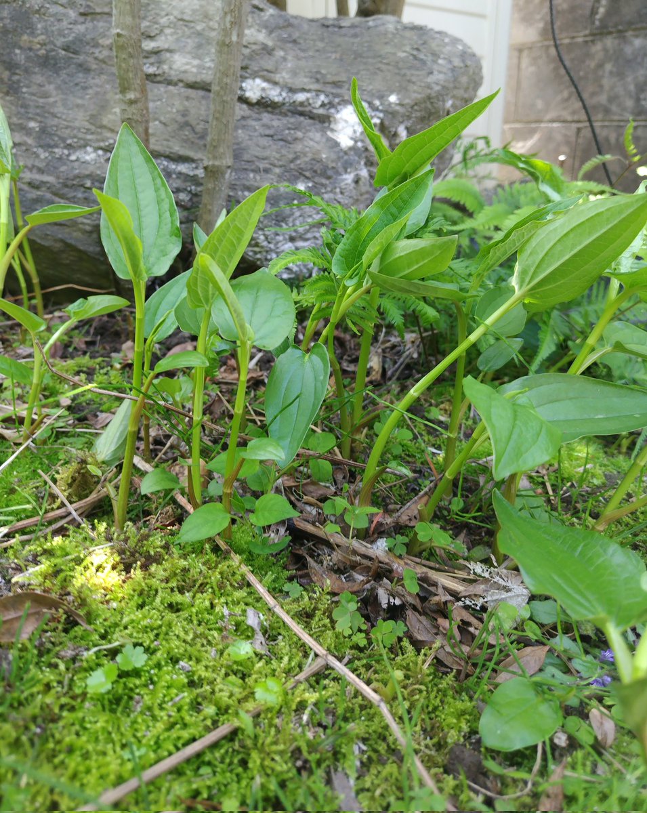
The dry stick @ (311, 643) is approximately 0.4 cm in width.
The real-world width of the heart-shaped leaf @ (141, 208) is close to 4.0 cm.
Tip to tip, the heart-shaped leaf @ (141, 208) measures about 8.3 cm.
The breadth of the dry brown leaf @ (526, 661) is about 1.3 cm.
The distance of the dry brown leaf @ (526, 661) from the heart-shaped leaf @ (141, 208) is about 31.3 cm.
